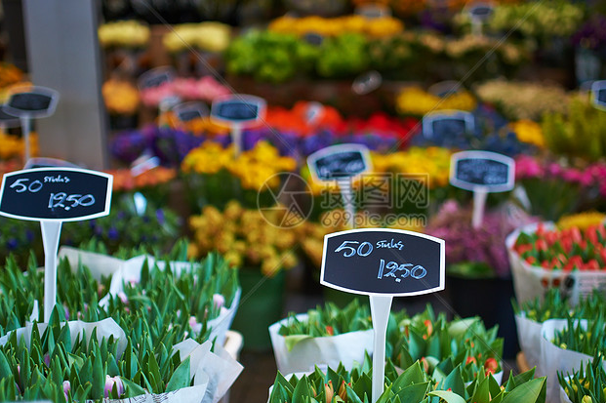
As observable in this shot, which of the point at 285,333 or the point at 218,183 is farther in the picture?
the point at 218,183

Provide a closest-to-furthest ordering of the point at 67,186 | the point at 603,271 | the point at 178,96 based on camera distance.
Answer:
the point at 67,186, the point at 603,271, the point at 178,96

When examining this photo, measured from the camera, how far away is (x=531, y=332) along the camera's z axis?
158cm

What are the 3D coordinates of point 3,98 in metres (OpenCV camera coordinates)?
(-1.38, -0.48, 3.12)

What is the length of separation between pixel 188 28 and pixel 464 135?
227cm

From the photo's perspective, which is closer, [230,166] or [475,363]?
[475,363]

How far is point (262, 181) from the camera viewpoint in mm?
2636

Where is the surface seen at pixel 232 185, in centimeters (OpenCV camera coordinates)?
(-29, -6, 272)

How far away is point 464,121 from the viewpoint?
3.07 m

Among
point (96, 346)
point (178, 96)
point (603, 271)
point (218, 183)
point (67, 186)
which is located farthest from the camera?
point (178, 96)

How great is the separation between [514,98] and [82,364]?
3263mm

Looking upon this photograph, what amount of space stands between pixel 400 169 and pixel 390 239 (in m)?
1.59

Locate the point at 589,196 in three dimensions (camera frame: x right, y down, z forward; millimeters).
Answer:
(1217, -21, 2706)

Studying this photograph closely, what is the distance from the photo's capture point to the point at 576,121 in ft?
9.81

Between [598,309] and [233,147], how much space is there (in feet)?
5.82

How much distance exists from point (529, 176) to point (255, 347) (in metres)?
1.32

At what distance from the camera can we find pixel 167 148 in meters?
3.22

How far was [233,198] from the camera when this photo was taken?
8.99 feet

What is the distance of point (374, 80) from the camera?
400cm

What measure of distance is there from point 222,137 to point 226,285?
1641 millimetres

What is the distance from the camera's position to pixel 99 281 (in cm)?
173

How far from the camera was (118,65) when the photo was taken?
4.78 meters

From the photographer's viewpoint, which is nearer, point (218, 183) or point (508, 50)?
point (218, 183)
